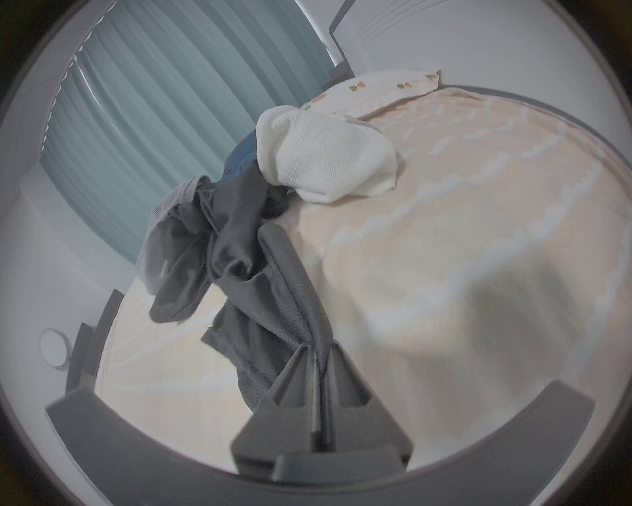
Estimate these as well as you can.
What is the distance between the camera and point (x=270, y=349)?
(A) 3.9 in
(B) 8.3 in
(A) 3.9 in
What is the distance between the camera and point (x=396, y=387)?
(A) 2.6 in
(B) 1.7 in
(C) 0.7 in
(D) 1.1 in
(A) 2.6 in
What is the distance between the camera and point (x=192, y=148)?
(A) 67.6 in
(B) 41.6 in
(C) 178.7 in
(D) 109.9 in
(B) 41.6 in
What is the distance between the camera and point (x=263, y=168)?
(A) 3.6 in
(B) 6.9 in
(B) 6.9 in
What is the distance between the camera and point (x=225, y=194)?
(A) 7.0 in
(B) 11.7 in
(A) 7.0 in
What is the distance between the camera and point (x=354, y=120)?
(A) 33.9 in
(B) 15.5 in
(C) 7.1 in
(C) 7.1 in
